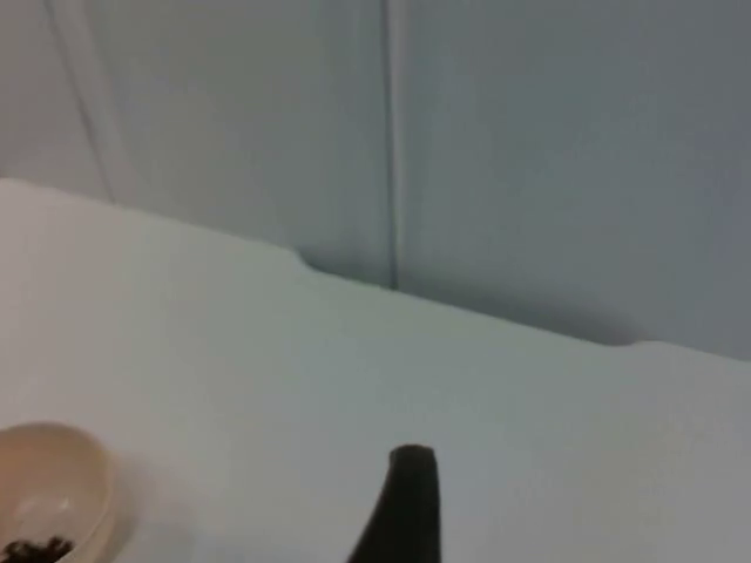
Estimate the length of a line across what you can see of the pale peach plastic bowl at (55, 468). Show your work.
Real size ≈ 9.1 cm
Edge pixels: (57, 424), (57, 535)
Size in the image = 535 - 424 = 111 px
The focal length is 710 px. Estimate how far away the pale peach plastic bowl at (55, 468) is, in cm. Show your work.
Distance = focal length × real size / size in the image = 710 × 9.1 / 111 = 58.2 cm
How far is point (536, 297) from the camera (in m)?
0.761
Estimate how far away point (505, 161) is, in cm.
66.4
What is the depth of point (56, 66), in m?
0.816
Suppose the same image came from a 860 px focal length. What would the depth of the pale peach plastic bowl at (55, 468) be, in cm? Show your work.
Distance = focal length × real size / size in the image = 860 × 9.1 / 111 = 70.5 cm
